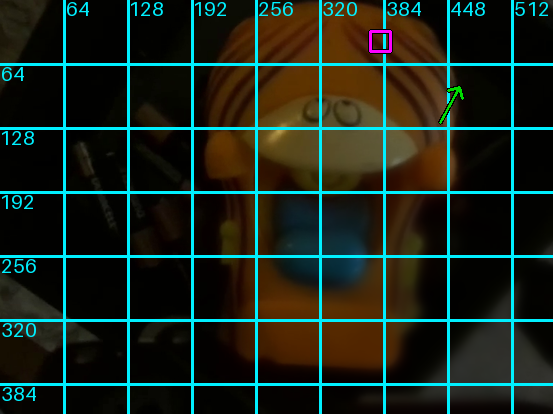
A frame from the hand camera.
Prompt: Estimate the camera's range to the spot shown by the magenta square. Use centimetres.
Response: 15.9 centimeters

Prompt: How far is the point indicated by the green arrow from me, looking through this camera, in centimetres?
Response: 20.8 centimeters

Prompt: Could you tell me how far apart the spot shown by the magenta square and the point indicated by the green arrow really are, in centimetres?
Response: 6.3 centimeters

